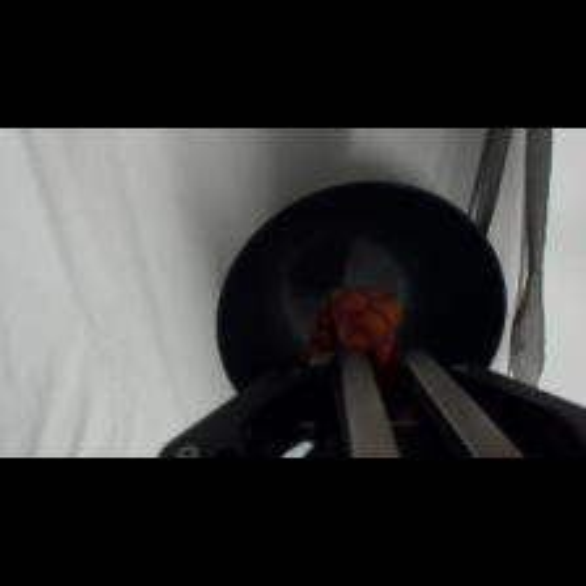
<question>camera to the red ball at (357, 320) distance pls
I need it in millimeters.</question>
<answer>129mm</answer>
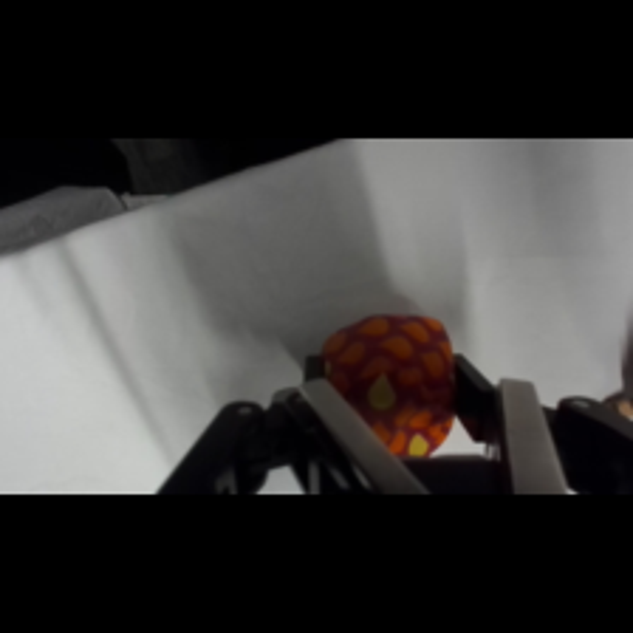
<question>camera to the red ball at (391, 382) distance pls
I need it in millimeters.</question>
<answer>127mm</answer>
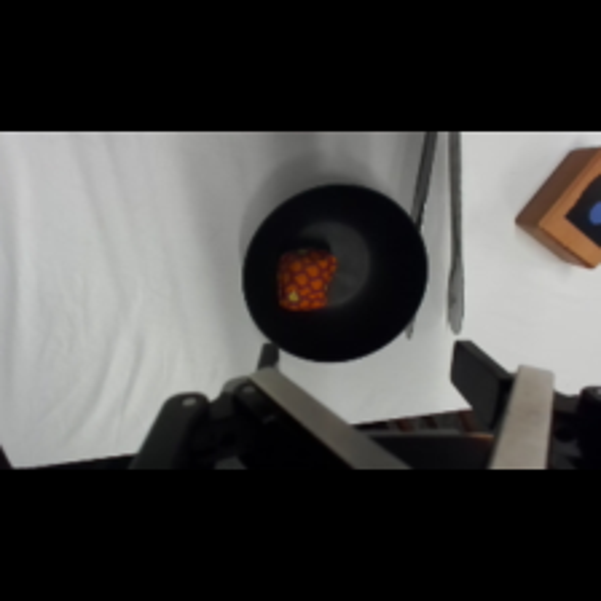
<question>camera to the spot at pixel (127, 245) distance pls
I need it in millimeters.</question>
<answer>339mm</answer>
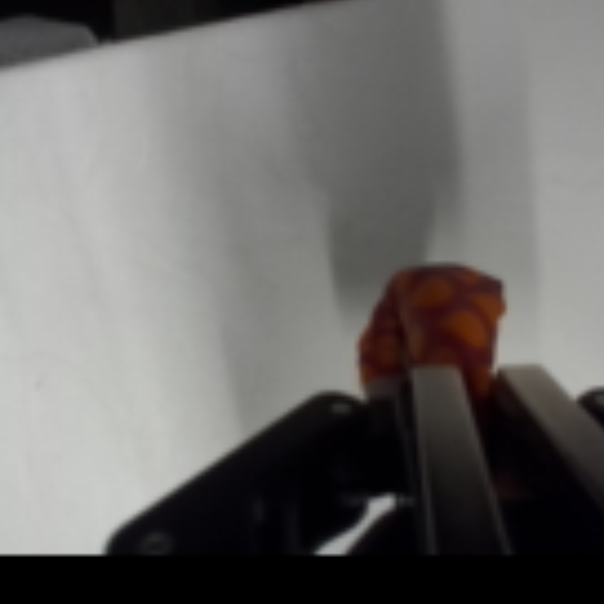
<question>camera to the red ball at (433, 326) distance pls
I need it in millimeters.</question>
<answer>130mm</answer>
